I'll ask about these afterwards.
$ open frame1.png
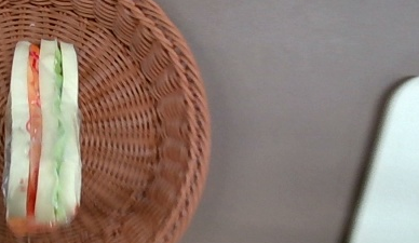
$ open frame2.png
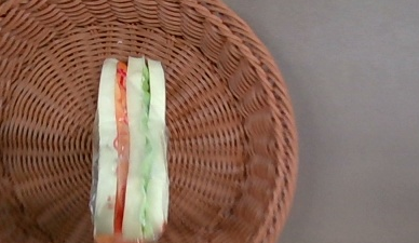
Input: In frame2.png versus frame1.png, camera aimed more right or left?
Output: Left.
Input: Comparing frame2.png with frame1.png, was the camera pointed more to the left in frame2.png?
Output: Yes.
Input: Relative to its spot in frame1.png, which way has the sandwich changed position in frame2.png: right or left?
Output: Right.
